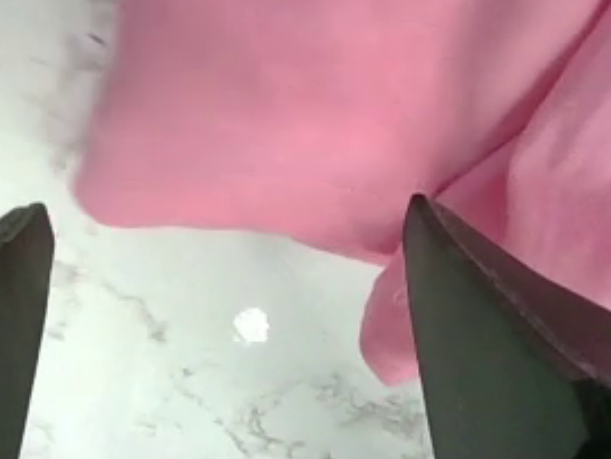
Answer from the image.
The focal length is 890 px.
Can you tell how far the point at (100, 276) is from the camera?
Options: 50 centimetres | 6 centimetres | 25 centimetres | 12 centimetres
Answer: 25 centimetres
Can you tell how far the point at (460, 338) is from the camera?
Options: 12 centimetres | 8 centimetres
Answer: 12 centimetres
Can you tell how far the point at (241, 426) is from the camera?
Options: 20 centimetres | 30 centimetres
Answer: 30 centimetres
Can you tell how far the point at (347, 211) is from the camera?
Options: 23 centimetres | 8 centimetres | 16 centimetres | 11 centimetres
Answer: 23 centimetres
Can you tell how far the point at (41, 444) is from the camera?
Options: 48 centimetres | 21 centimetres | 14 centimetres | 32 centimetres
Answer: 32 centimetres
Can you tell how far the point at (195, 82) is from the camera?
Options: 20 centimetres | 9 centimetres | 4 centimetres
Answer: 20 centimetres
